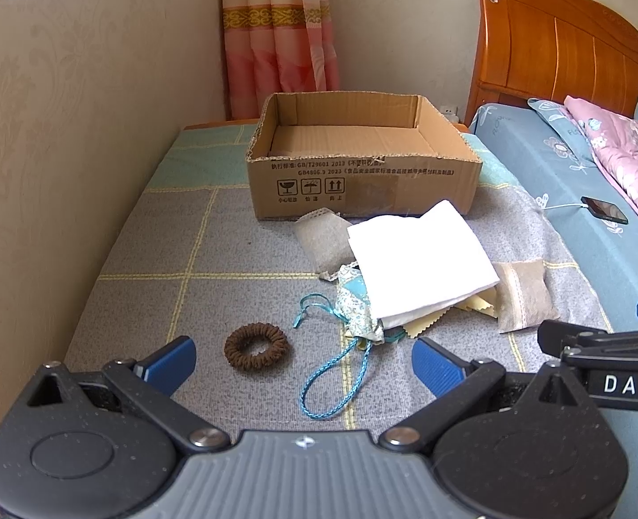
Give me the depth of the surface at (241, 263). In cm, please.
Looks like 31.6 cm.

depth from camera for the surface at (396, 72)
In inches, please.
The camera is 46.5 in from the surface at (396, 72).

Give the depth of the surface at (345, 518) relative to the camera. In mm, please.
Somewhere near 39 mm.

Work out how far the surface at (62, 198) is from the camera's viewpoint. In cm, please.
Its depth is about 25.6 cm.

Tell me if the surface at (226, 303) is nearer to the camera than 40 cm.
yep

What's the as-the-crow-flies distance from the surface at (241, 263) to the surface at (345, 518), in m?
Roughly 0.290 m in a straight line.

